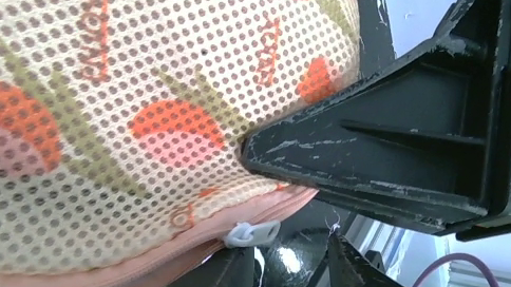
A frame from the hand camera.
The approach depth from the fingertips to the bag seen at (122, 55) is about 0.019 meters.
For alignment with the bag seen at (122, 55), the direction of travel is left.
